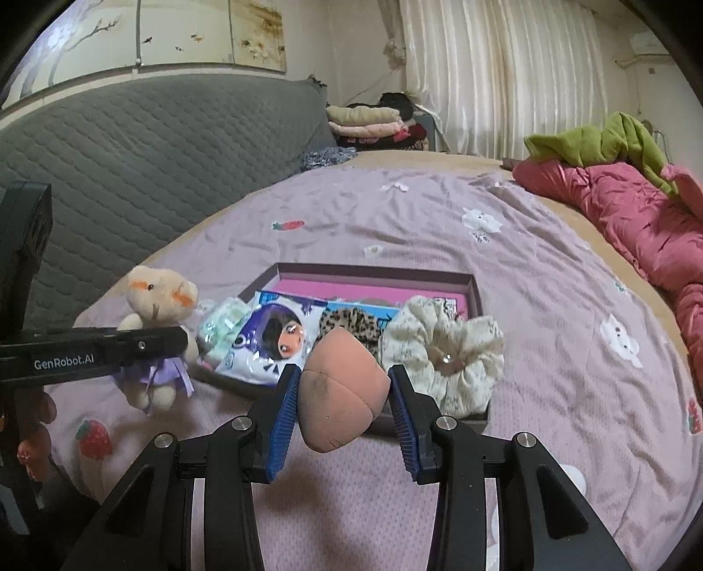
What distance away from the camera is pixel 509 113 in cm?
177.2

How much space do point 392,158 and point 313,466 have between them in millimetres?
1462

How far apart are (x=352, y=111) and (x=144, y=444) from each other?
2.033 metres

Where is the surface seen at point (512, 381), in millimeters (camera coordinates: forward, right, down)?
(226, 164, 79)

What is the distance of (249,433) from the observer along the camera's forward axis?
0.226 ft

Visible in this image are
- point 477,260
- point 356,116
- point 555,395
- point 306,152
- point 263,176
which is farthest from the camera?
point 356,116

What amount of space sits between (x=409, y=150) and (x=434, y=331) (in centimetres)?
182.3

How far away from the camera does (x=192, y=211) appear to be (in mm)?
722

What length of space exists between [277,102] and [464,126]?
1.956 m

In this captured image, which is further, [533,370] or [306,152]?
[306,152]

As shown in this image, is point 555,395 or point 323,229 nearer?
point 555,395

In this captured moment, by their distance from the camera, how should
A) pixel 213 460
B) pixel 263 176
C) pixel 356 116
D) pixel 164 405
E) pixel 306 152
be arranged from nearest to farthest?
pixel 213 460, pixel 164 405, pixel 263 176, pixel 306 152, pixel 356 116

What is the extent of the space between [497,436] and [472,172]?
3.586 feet

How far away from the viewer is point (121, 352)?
0.344 feet

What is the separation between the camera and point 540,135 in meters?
0.638

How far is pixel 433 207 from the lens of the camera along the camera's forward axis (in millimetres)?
600

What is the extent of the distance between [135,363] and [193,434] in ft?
0.430

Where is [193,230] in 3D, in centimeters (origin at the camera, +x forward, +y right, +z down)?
(68.7, -45.2, -20.8)

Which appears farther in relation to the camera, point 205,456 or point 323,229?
point 323,229

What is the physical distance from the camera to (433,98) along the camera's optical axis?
6.567 ft

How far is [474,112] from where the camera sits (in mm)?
1943

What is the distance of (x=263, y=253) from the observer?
499 mm

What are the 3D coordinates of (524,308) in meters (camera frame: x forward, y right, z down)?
(0.305, 0.235, 0.010)
